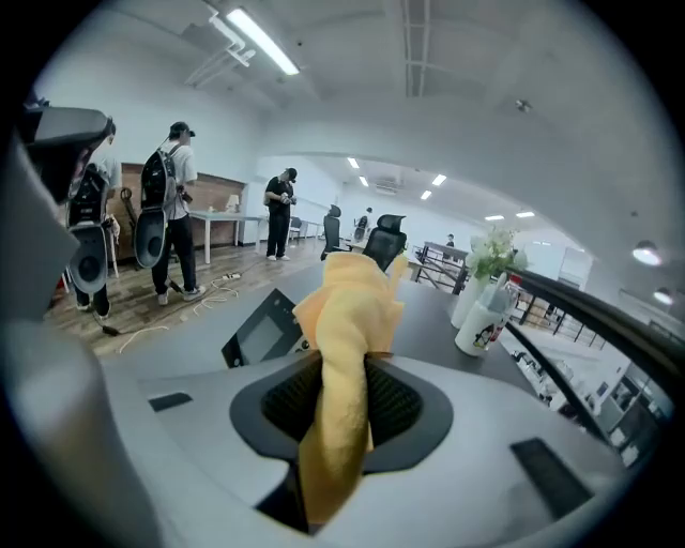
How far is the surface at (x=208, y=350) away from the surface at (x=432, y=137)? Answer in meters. About 3.12m.
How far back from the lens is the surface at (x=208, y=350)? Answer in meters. About 0.20m.
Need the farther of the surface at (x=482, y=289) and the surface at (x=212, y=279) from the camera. The more distant is the surface at (x=212, y=279).
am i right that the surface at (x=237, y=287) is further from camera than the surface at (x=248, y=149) no
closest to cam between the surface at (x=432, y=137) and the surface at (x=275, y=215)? The surface at (x=432, y=137) is closer.
